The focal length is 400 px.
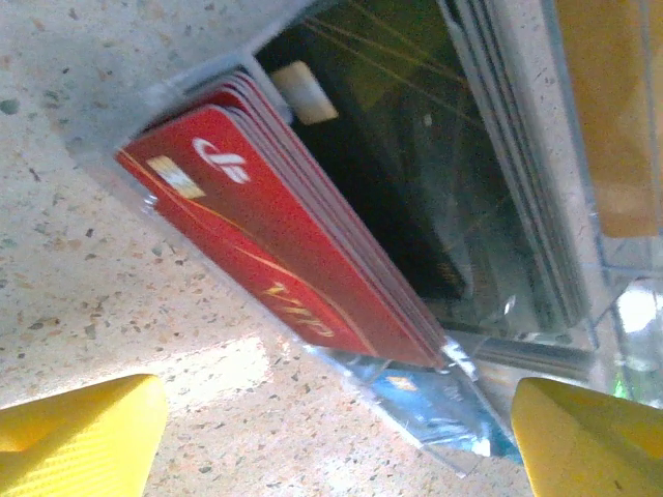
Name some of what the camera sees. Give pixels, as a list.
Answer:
- glossy red cards (259, 238)

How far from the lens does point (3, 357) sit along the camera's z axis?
0.098m

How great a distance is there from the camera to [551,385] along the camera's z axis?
0.082 m

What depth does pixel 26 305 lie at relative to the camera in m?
0.098

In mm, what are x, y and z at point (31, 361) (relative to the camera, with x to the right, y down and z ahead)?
(-77, 29, 102)

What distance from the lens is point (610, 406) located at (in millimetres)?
72

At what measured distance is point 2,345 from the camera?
0.320 ft

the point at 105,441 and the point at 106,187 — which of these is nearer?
the point at 105,441

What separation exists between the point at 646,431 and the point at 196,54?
0.406 feet

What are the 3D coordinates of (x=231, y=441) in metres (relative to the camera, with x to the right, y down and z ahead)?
(-0.036, 0.070, 0.144)

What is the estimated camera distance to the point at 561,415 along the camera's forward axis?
73 millimetres

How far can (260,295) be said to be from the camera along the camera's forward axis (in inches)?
4.64

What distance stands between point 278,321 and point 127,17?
0.097m

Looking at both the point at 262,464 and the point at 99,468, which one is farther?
the point at 262,464

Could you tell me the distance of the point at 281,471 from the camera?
0.162m

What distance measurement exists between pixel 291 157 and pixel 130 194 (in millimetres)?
57

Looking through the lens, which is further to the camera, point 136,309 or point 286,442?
point 286,442

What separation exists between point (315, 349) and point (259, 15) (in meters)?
0.112
